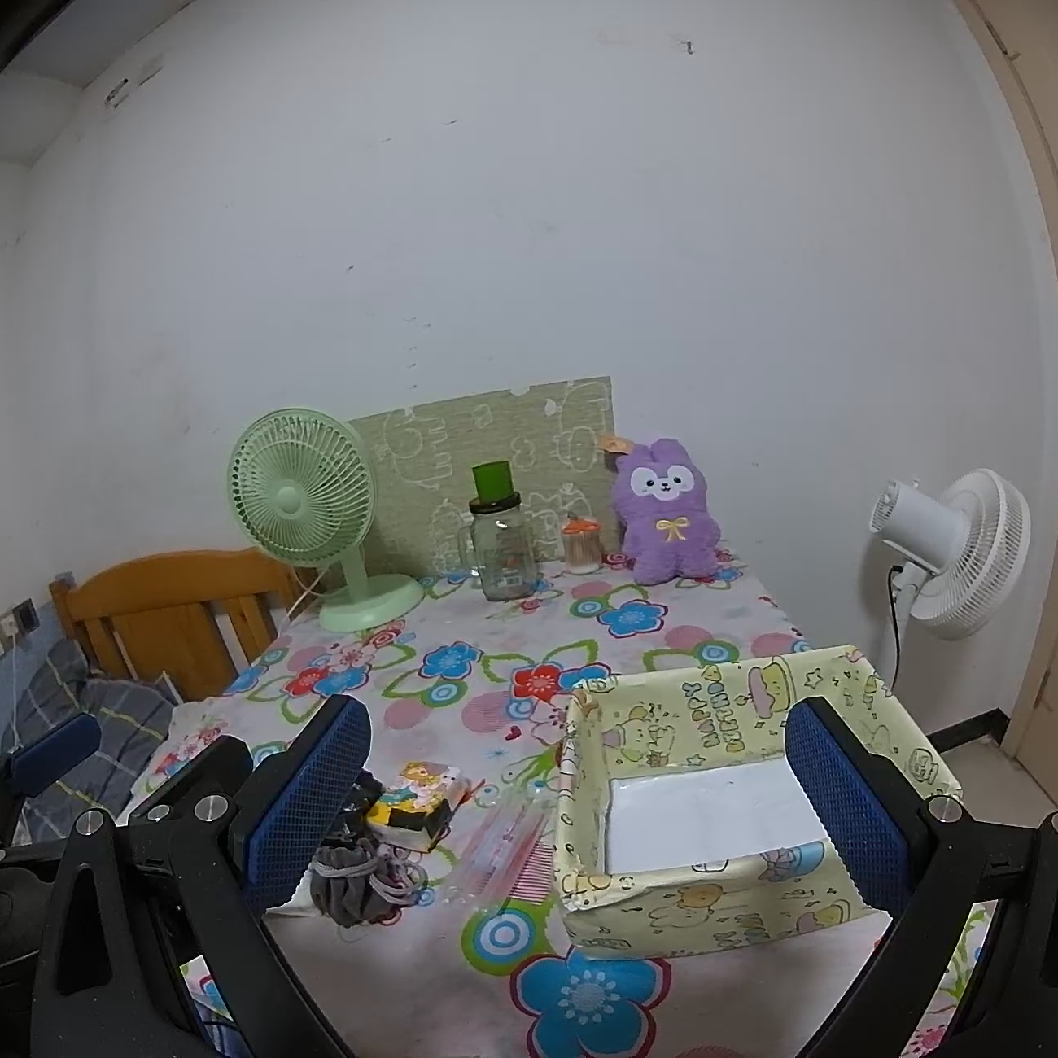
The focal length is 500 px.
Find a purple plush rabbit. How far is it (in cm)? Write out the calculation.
Location: (666, 513)
Edge pixels: (621, 522), (708, 505)
Size in the image = sqrt((708 - 621)^2 + (522 - 505)^2) = 89 px
Physical size ≈ 12.6 cm
Distance = focal length * physical size / size in the image = 500 * 12.6 / 89 = 70.8 cm
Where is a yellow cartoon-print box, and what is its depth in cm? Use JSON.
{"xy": [736, 790], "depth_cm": 30.8}
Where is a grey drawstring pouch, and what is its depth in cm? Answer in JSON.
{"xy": [353, 884], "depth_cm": 23.6}
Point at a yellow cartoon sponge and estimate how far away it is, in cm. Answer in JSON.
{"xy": [414, 802], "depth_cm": 31.9}
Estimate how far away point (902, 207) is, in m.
0.60
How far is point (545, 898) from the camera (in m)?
0.26
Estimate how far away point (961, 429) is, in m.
0.74
